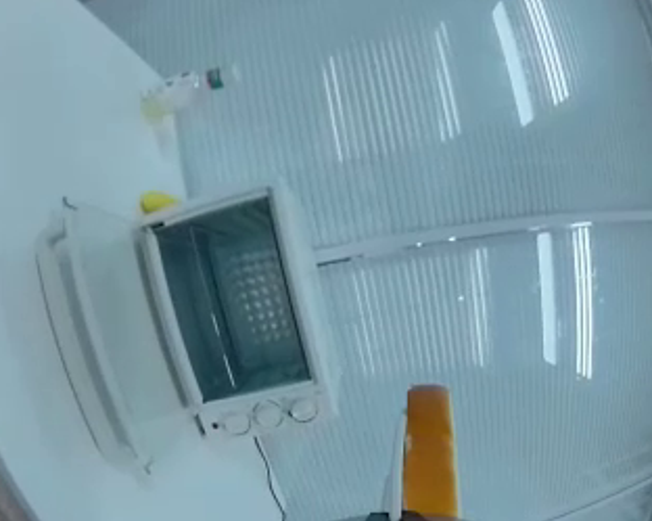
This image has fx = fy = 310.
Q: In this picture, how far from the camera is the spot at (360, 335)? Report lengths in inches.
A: 31.3 in from the camera.
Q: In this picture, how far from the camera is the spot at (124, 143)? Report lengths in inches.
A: 22.5 in from the camera.
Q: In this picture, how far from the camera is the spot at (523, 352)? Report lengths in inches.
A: 29.7 in from the camera.
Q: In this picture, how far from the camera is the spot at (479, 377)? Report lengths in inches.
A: 30.0 in from the camera.
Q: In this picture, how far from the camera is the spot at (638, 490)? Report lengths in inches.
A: 26.6 in from the camera.
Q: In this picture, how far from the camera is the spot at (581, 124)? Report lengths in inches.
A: 29.4 in from the camera.
